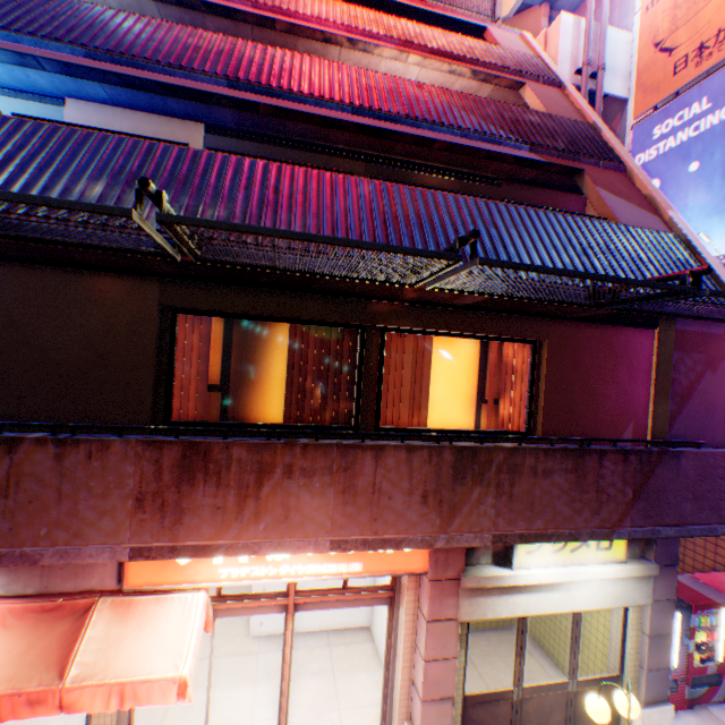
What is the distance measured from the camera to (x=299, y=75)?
251 inches

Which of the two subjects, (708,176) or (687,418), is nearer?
(687,418)

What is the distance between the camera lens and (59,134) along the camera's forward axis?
4242mm

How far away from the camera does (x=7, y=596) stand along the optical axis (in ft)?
14.3

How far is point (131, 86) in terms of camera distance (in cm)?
551

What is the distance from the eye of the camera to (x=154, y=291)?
480 centimetres

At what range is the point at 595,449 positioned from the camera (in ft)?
15.5

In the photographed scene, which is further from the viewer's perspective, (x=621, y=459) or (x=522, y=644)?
(x=522, y=644)

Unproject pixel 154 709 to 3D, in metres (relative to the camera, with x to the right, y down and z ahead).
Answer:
(-3.63, 6.07, 6.34)

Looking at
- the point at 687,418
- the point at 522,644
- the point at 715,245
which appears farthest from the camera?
the point at 715,245

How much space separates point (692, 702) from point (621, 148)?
36.6ft

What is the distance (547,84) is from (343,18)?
17.3ft

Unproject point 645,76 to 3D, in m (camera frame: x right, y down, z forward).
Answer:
(7.91, -8.01, 10.15)

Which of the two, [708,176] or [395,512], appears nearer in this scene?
[395,512]

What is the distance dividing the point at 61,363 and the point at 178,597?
10.9ft

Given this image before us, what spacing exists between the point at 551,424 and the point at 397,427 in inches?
105

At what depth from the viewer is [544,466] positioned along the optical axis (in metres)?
4.56

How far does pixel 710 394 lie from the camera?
5254mm

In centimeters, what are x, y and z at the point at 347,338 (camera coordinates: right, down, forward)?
(-24, -38, 571)

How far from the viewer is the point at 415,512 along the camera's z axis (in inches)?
166

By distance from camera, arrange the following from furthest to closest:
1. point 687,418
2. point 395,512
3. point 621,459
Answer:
point 687,418 > point 621,459 > point 395,512

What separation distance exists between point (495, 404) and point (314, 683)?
254 inches

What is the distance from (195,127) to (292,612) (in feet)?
27.2
